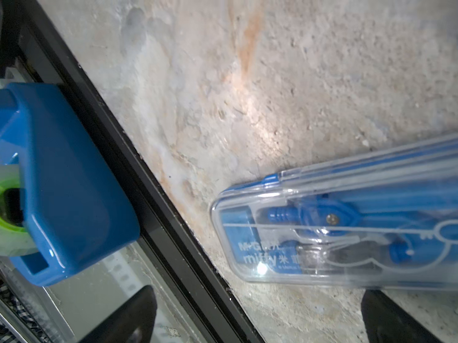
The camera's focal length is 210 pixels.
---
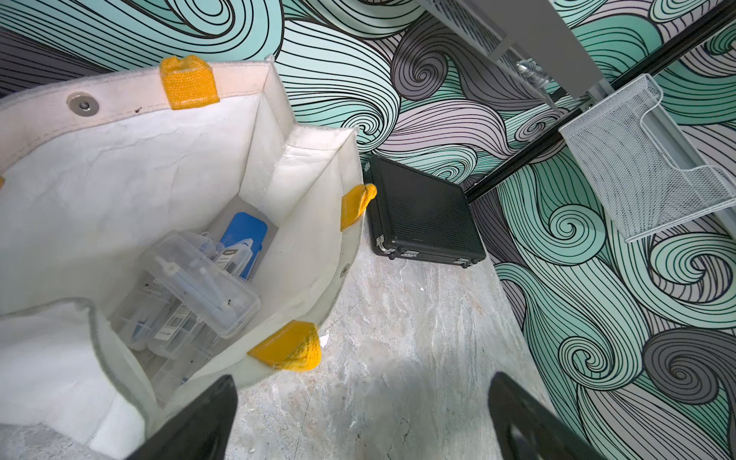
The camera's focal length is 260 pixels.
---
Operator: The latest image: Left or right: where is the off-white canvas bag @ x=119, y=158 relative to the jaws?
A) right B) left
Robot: B
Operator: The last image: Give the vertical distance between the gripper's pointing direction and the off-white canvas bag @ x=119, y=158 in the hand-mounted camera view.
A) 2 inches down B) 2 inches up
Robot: B
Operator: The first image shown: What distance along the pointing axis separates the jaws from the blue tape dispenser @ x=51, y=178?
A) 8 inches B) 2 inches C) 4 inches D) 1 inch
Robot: B
